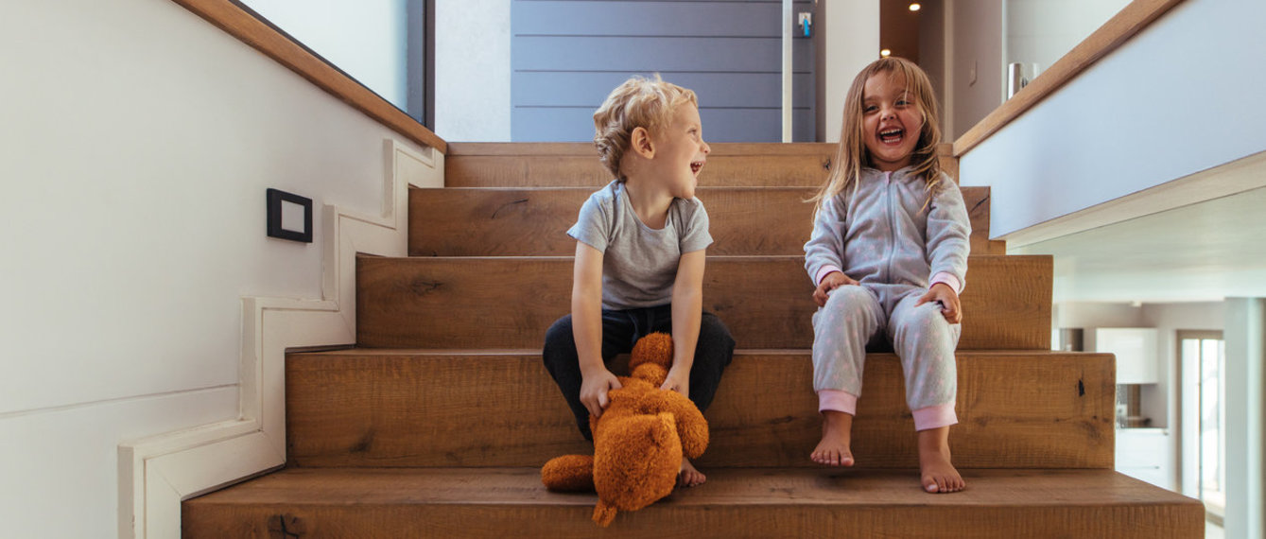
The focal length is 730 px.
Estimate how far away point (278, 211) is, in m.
1.153
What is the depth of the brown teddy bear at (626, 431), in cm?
89.2
